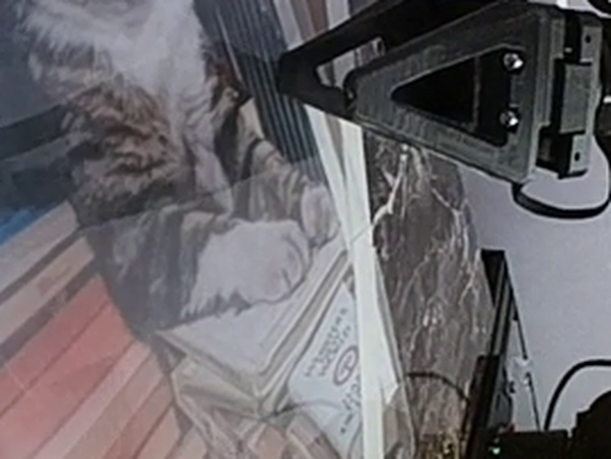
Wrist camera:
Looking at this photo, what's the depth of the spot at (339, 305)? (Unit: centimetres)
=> Maybe 33.7cm.
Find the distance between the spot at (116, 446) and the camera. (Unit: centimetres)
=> Its depth is about 19.7cm.
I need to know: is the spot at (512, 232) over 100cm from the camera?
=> No.
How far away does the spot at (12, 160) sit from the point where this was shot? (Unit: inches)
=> Depth: 6.8in.
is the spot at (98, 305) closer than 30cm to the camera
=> Yes.
